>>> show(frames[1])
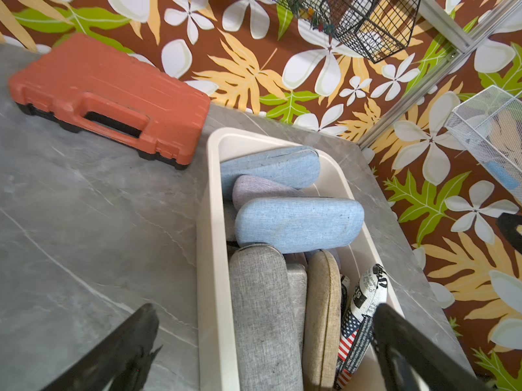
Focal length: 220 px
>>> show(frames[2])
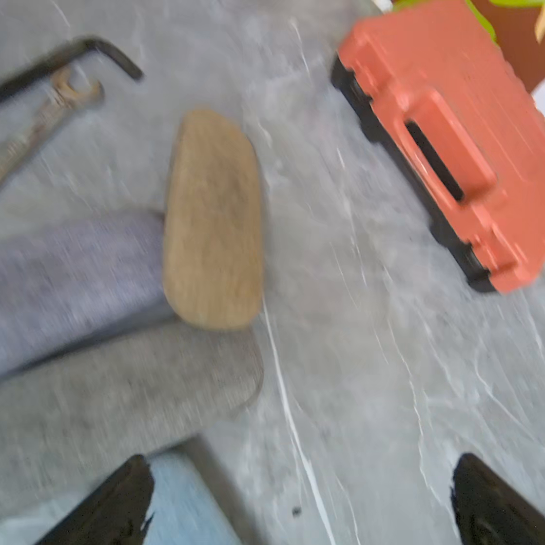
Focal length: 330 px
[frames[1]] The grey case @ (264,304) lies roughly 4 inches from the fingertips.
